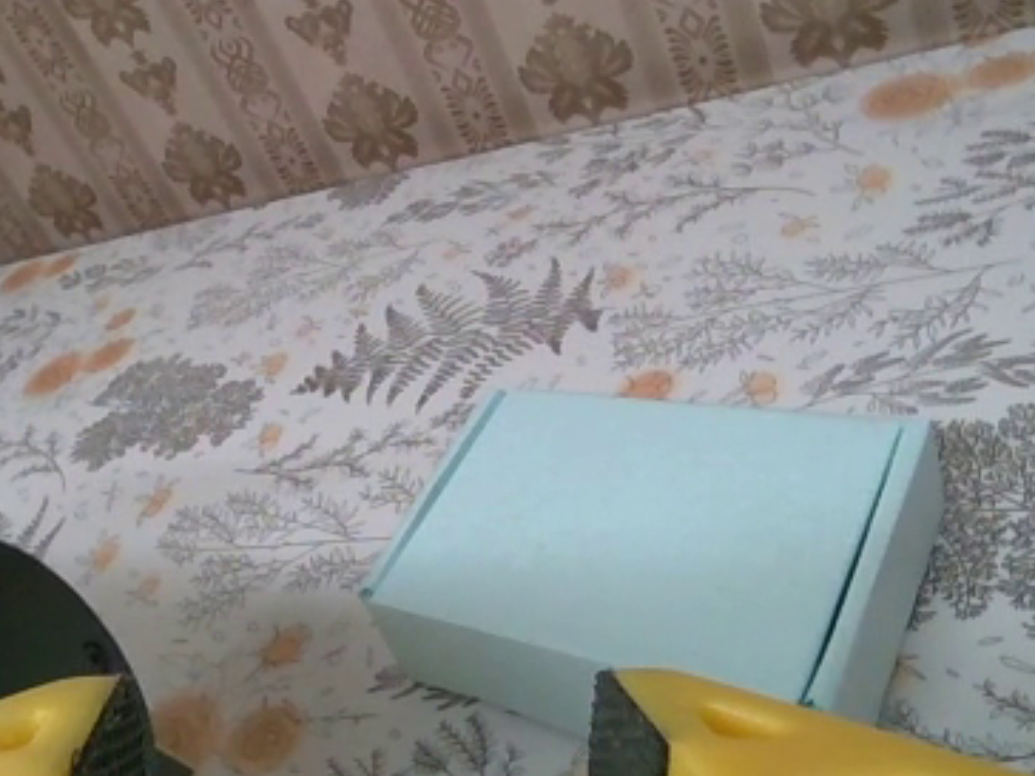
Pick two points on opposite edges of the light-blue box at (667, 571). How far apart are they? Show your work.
Physical size ~ 16.0 cm
Endpoints: (388, 549), (913, 591)
Apparent size = sqrt((913 - 388)**2 + (591 - 549)**2) = 527 px
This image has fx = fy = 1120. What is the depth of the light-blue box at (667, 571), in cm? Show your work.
Distance from the camera = focal length * physical size / apparent size = 1120 * 16.0 / 527 = 34.0 cm
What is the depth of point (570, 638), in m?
0.316
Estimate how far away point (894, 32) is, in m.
0.580
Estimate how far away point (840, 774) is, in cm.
7.0
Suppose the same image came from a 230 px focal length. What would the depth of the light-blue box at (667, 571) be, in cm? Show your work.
Distance from the camera = focal length * physical size / apparent size = 230 * 16.0 / 527 = 7.0 cm
